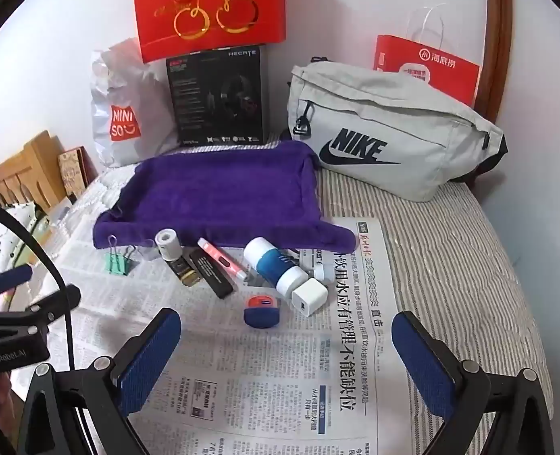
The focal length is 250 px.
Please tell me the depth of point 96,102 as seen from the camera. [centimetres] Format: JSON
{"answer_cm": 41.0}

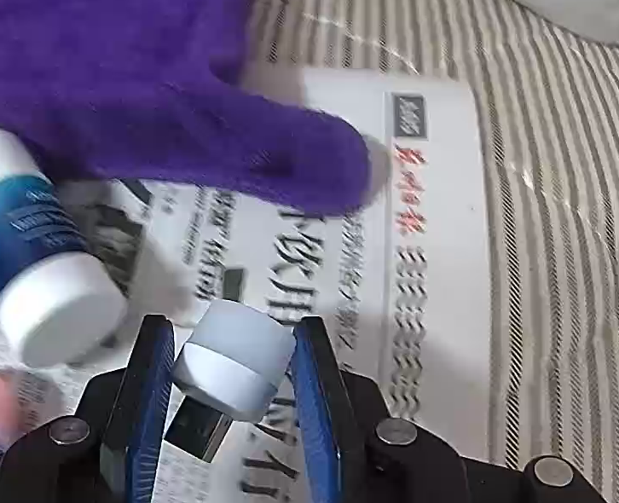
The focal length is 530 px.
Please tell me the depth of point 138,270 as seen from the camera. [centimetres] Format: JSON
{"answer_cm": 16.3}

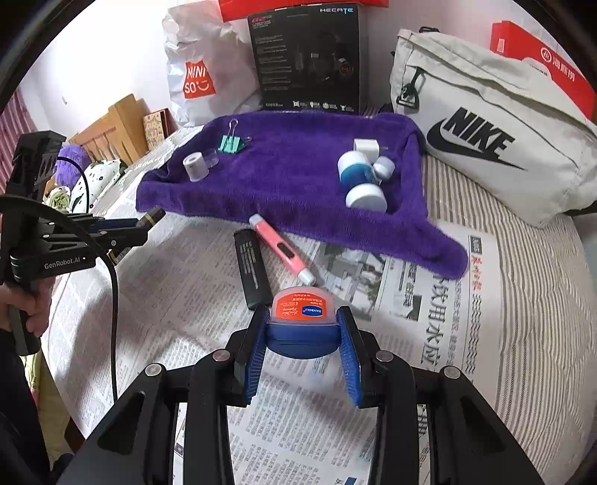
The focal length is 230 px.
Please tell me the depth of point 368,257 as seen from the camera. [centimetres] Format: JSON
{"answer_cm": 19.1}

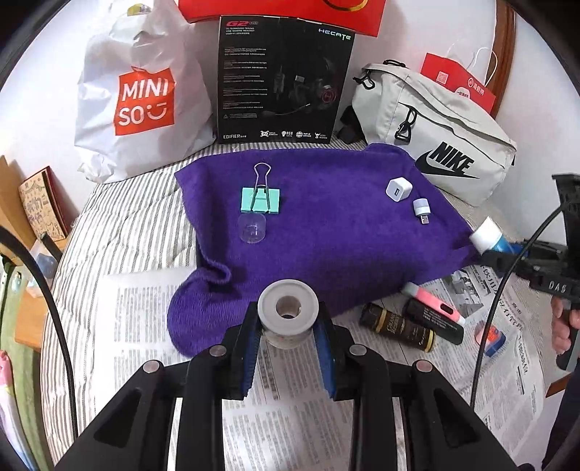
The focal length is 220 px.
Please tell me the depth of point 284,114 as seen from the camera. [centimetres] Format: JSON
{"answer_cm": 32.6}

